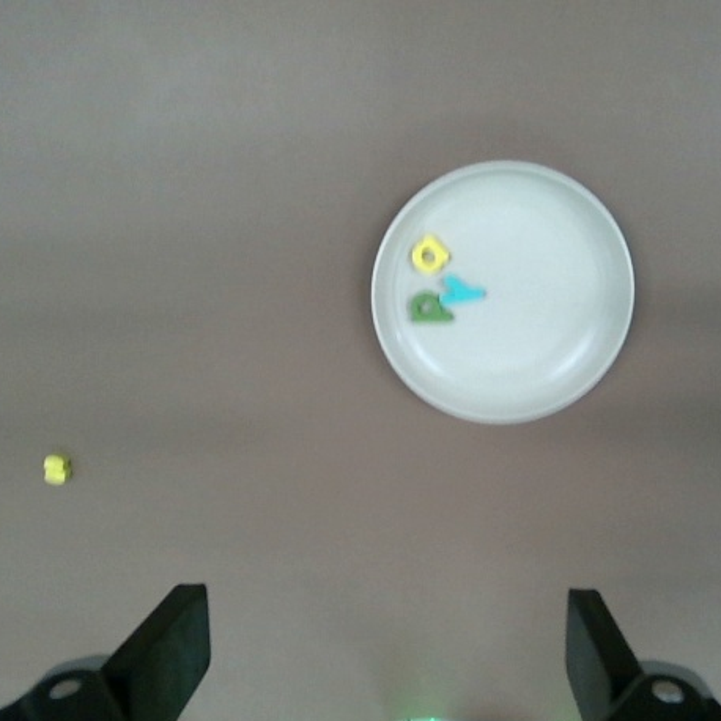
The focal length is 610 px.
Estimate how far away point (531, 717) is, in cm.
63.1
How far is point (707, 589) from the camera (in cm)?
56.5
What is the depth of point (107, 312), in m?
0.51
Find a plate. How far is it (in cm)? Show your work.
Location: (501, 287)
Edge pixels: (372, 292), (633, 292)
Span in the image = 633 - 372 = 261 px
Physical span ~ 19.7 cm
Distance = focal length * physical span / span in the image = 610 * 19.7 / 261 = 46.0 cm
